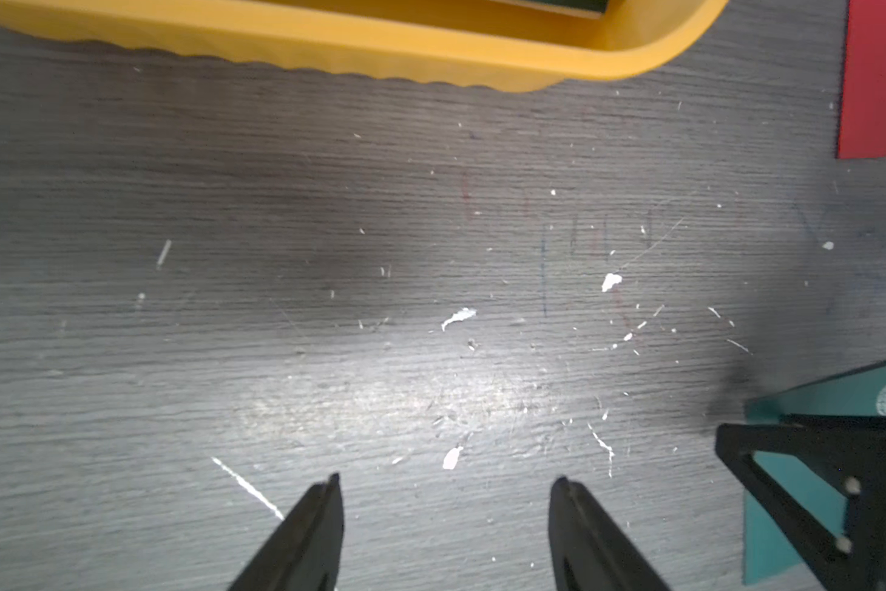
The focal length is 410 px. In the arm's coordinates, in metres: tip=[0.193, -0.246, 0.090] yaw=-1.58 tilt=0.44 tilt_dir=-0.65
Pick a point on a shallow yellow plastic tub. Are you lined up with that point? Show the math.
Shallow yellow plastic tub: at (235, 9)
Going straight down, the gripper lands at: (385, 386)
Gap right in the image ≈ -0.039 m
Gap up in the image ≈ 0.104 m
Image right, in the arm's axes = (cos(yaw), sin(yaw)) = (cos(-1.58), sin(-1.58)) = (-0.009, -1.000)
Image up, in the arm's axes = (-sin(yaw), cos(yaw)) = (1.000, -0.009)
Move = gap right × image right + gap up × image up = -0.039 × (-0.009, -1.000) + 0.104 × (1.000, -0.009) = (0.104, 0.038) m
New position = tip + move = (0.193, -0.246) + (0.104, 0.038) = (0.297, -0.208) m
Distance to move = √(0.104² + 0.038²) = 0.111 m
Lined up (within 0.02 m)? 0.111 ≥ 0.02, so no
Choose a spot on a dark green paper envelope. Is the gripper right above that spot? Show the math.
Dark green paper envelope: at (842, 393)
Going straight down, the gripper lands at: (385, 386)
Gap right in the image ≈ 0.266 m
Gap up in the image ≈ -0.031 m
Image right, in the arm's axes = (cos(yaw), sin(yaw)) = (cos(-1.58), sin(-1.58)) = (-0.009, -1.000)
Image up, in the arm's axes = (-sin(yaw), cos(yaw)) = (1.000, -0.009)
Move = gap right × image right + gap up × image up = 0.266 × (-0.009, -1.000) + (-0.031) × (1.000, -0.009) = (-0.033, -0.266) m
New position = tip + move = (0.193, -0.246) + (-0.033, -0.266) = (0.160, -0.512) m
Distance to move = √((-0.033)² + (-0.266)²) = 0.268 m
Lined up (within 0.02 m)? 0.268 ≥ 0.02, so no
